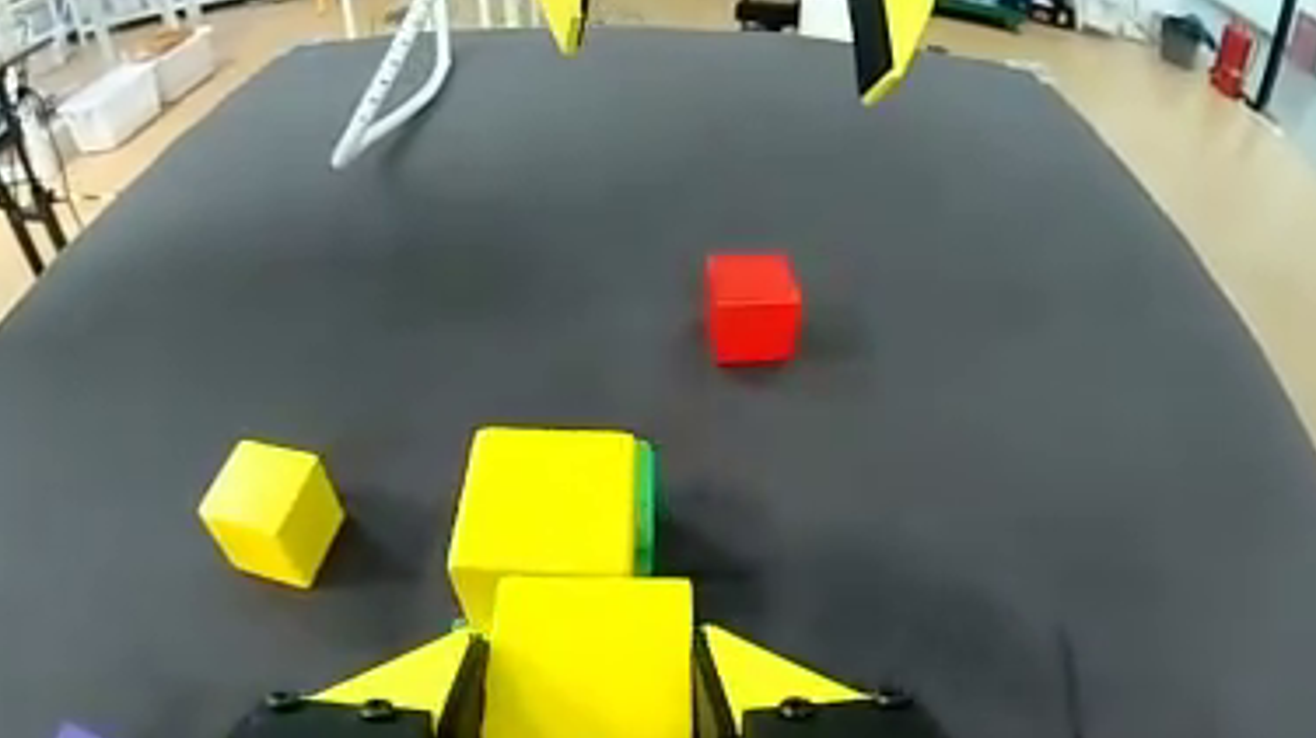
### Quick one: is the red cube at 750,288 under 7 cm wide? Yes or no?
Yes.

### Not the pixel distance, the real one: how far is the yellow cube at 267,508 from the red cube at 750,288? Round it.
About 18 cm.

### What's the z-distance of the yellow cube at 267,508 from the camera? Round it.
About 19 cm.

